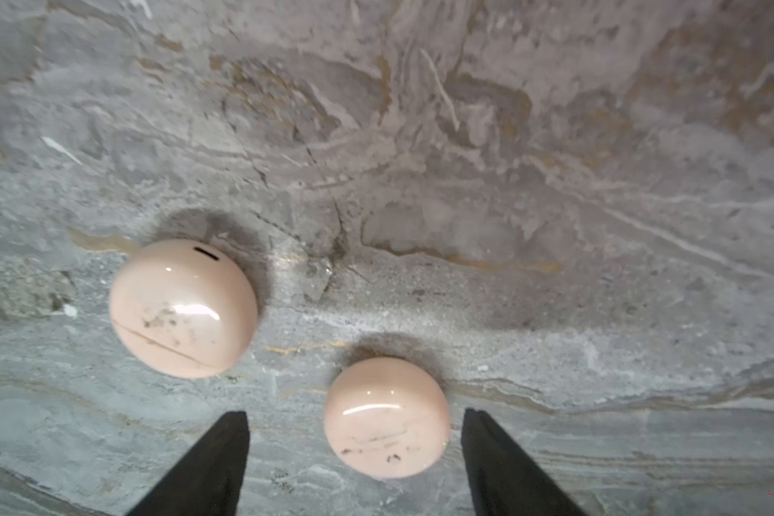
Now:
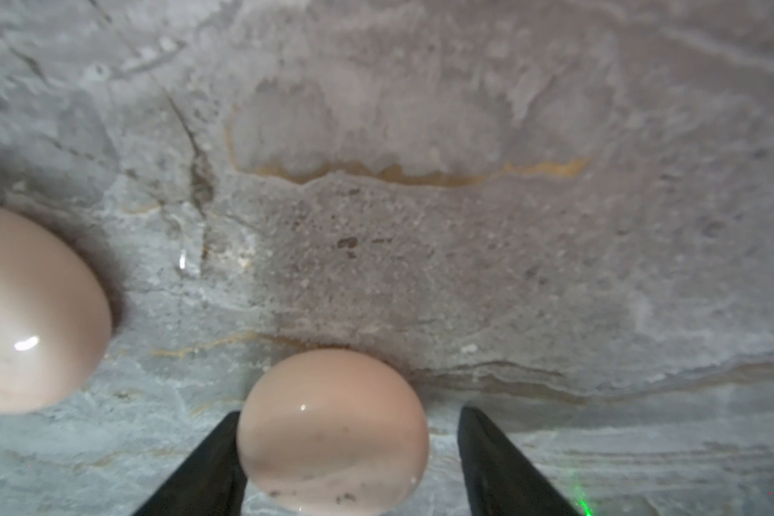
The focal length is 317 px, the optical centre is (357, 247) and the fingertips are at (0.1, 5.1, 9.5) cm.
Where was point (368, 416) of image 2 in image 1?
[416, 403]
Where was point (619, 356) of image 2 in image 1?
[577, 383]
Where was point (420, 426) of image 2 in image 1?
[446, 418]
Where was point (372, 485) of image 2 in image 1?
[413, 450]
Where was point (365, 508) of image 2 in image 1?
[405, 467]
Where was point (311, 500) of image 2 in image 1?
[370, 458]
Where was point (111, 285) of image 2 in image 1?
[259, 300]
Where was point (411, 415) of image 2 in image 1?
[442, 408]
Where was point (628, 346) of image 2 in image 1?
[583, 376]
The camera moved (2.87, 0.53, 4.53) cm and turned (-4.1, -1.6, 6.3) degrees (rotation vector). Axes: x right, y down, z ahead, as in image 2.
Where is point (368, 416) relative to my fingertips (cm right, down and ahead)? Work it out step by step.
Match in image 1: (416, 403)
Lens distortion: small
With the camera's turn undone = (416, 403) rotated by (4.1, 1.6, -6.3) degrees = (438, 369)
Parallax in x = 438 − 368 = 70 px
Pixels from centre = 438 − 357 = 81 px
Depth = (focal length × move right − pixels from centre × move ahead) ÷ parallax = (317 × 2.87 − 81 × 4.53) ÷ 70 = (909.79 − 366.93) ÷ 70 = 542.86 ÷ 70 = 7.8 cm
Right of the camera ≈ 0.3 cm
Down from the camera ≈ 3.9 cm
From the fingertips = (right, down, depth) − fingertips = (0.3, 3.9, 7.8) − (0.1, 5.1, 9.5) = (0.2, -1.2, -1.7) cm
If I closed now, would that point be between the fingertips? no
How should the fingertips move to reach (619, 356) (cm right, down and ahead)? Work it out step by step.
Match in image 1: (577, 383)
Lens distortion: small
With the camera's turn undone = (577, 383) rotated by (4.1, 1.6, -6.3) degrees = (597, 334)
Parallax in x = 597 − 619 = -22 px
Pixels from centre = 597 − 357 = 240 px
Depth = (focal length × move right − pixels from centre × move ahead) ÷ parallax = (317 × 2.87 − 240 × 4.53) ÷ (-22) = (909.79 − 1087.2) ÷ (-22) = -177.41 ÷ (-22) = 8.1 cm
Right of the camera ≈ 6.7 cm
Down from the camera ≈ 2.6 cm
From the fingertips = (right, down, depth) − fingertips = (6.7, 2.6, 8.1) − (0.1, 5.1, 9.5) = (6.6, -2.5, -1.4) cm
If I closed now, would that point be between the fingertips? no
